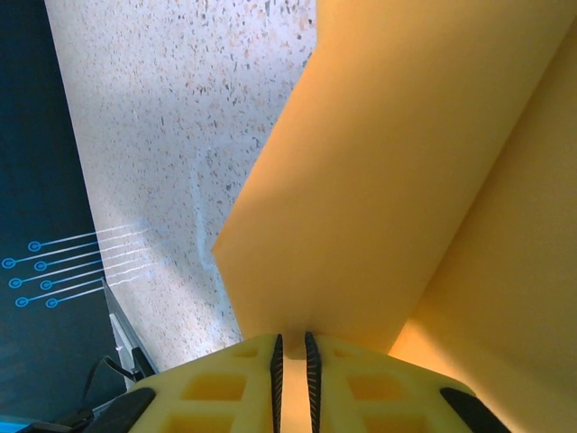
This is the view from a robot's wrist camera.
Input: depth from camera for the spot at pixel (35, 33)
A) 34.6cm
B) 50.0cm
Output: B)
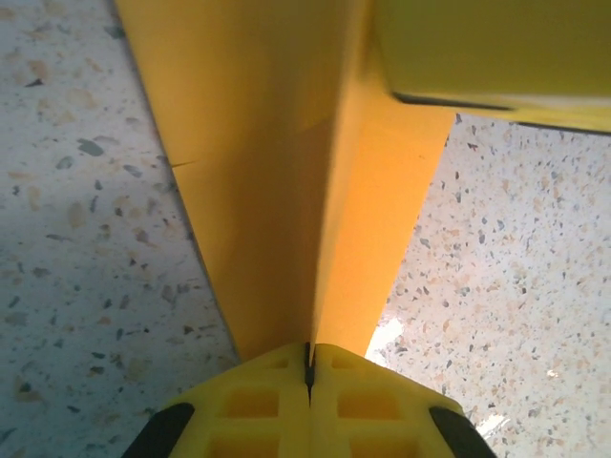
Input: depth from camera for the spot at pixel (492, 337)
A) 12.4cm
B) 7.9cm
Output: A)
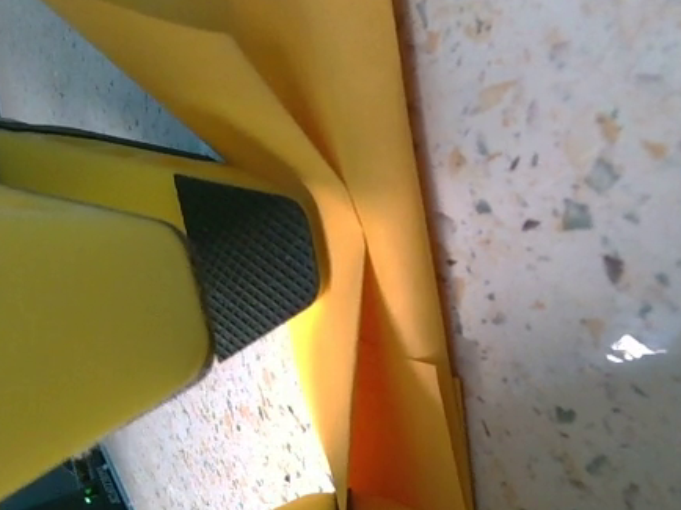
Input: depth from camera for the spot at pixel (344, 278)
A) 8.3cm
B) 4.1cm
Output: A)
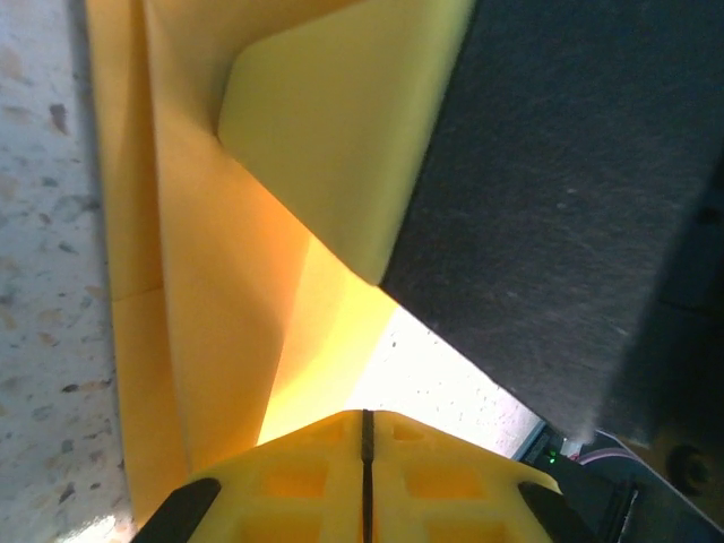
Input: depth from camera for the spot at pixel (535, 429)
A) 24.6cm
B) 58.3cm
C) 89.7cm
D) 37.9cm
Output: D)
